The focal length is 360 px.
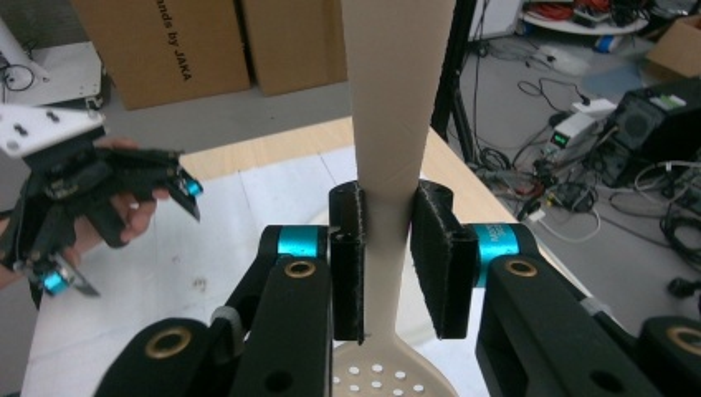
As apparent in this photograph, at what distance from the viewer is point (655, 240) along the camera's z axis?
125.4 centimetres

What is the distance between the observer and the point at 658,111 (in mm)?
1175

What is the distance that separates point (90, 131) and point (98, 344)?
225 mm

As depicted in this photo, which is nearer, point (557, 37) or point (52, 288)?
point (52, 288)

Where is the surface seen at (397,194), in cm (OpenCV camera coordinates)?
(1.3, -0.1, 9.7)

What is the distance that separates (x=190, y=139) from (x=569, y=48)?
228.5 centimetres

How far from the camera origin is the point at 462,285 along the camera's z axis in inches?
3.04

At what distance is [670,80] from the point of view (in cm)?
186.4

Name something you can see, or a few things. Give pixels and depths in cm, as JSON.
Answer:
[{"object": "handle", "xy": [394, 124], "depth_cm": 8.0}]

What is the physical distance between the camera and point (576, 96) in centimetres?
186.6

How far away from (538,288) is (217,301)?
1.307ft

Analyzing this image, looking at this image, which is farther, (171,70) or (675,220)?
(171,70)

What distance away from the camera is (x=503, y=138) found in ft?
5.44

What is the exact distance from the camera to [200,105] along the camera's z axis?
6.041ft

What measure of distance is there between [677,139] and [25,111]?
170.9 centimetres

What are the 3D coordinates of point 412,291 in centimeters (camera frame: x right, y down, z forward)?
(6.9, 10.4, 39.8)

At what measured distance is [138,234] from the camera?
35.4cm

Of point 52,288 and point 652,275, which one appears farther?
point 652,275
